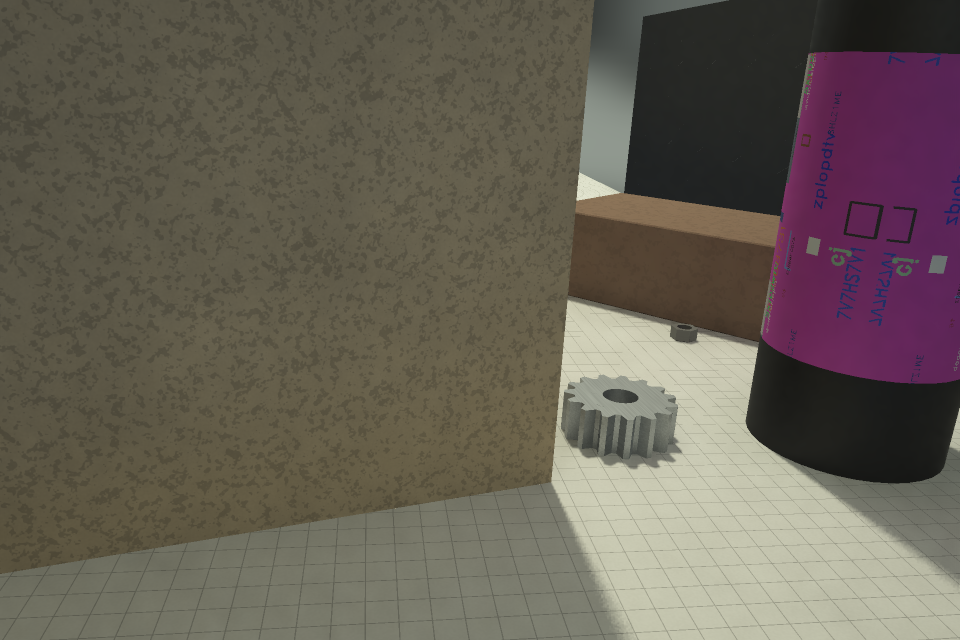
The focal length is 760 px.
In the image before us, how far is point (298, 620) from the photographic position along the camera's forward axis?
0.20 m

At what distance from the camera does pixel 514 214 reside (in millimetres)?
234

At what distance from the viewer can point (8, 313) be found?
0.19m

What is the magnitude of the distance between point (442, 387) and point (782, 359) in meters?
0.14

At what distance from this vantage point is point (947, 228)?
0.25 m

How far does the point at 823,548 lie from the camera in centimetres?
24.1

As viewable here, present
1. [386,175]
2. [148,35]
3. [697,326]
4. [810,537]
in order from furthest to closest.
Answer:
[697,326] > [810,537] > [386,175] > [148,35]

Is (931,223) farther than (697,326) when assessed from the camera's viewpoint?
No

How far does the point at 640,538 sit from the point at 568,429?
0.07m

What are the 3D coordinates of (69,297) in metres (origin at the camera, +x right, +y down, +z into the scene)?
(-0.104, -0.006, 0.194)

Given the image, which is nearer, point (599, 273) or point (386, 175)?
point (386, 175)

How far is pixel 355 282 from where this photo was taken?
0.727ft

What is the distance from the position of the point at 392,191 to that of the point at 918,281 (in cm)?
18.1

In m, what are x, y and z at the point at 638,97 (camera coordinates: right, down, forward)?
(0.317, -0.445, 1.528)

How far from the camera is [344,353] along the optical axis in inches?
8.94

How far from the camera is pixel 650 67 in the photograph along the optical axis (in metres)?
1.46

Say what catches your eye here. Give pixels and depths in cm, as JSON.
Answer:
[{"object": "nut", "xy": [683, 332], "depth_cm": 42.6}, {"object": "gear", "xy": [619, 421], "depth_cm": 29.0}]

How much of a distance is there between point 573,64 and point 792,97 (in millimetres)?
859
